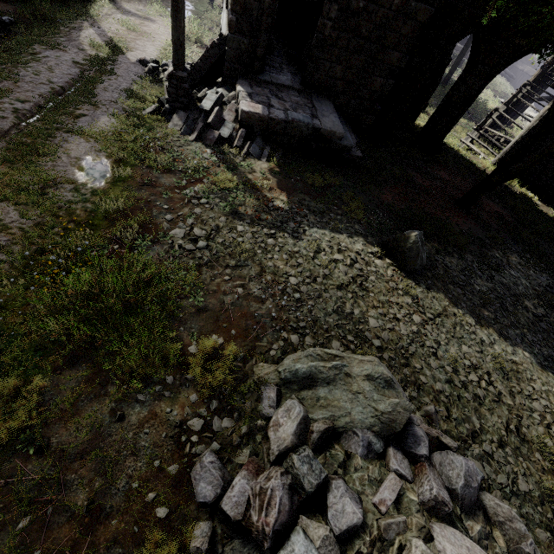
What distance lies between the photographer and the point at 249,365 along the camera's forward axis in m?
4.36

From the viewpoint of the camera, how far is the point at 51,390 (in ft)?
11.4

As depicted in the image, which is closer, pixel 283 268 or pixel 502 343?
pixel 283 268

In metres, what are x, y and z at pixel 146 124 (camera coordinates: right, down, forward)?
(-3.73, -4.37, 7.93)

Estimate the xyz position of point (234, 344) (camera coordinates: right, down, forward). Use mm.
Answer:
(-698, 1107, 4512)

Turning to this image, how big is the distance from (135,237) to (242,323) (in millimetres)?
2710

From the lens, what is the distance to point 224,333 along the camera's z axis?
181 inches

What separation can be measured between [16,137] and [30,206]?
2.43m

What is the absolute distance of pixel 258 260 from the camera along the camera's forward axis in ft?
19.2

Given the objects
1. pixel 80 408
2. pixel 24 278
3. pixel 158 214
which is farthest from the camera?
pixel 158 214

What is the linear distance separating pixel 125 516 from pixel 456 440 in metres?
4.92

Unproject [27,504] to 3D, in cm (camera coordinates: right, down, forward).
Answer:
(-252, 229, 279)

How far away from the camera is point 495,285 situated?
8117 mm

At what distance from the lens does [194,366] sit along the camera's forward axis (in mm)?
4082

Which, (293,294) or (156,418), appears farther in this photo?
(293,294)

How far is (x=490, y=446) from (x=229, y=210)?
6.80 metres

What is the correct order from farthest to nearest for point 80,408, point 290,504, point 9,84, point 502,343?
point 9,84, point 502,343, point 80,408, point 290,504

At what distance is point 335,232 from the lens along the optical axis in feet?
23.9

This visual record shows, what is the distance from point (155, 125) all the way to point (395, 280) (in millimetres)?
7710

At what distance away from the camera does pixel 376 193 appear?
938 cm

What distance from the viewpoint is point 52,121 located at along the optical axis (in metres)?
6.68

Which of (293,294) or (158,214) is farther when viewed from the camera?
(158,214)

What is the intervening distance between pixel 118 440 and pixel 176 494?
3.04 ft
